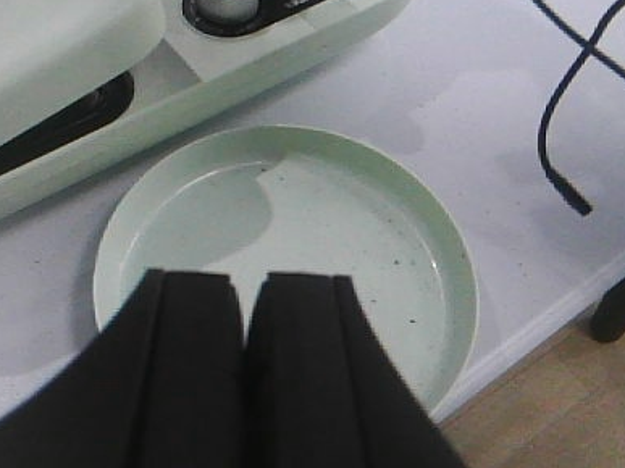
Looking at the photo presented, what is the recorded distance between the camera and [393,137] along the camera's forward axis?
465 mm

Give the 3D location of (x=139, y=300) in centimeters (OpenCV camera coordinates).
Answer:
(-2.2, 0.9, 10.3)

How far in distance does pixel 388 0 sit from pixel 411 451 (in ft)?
1.313

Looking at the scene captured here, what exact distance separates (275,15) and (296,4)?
15 mm

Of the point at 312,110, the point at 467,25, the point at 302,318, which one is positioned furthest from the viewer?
the point at 467,25

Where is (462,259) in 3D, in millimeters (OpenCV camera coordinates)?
(74, 12, 404)

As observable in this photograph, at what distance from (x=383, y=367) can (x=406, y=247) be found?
0.326 m

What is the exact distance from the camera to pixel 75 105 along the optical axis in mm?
377

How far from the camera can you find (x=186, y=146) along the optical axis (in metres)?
0.418

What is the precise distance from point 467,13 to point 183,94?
0.751 ft

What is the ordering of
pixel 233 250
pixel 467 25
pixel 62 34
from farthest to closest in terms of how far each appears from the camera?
pixel 467 25 → pixel 233 250 → pixel 62 34

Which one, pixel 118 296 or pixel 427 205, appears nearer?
pixel 118 296

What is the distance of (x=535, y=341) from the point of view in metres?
0.408

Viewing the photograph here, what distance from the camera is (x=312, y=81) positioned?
0.482m

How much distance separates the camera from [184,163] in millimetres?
419

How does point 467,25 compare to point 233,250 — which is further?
point 467,25

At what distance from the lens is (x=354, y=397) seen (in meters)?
0.088

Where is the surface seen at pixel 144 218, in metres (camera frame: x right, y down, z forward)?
(-0.087, -0.008, 0.406)

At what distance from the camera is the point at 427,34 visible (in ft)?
1.685

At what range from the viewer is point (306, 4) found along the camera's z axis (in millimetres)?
434

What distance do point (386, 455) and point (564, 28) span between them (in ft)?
1.625

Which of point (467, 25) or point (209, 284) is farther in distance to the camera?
point (467, 25)

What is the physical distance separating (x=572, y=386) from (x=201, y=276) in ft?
3.914
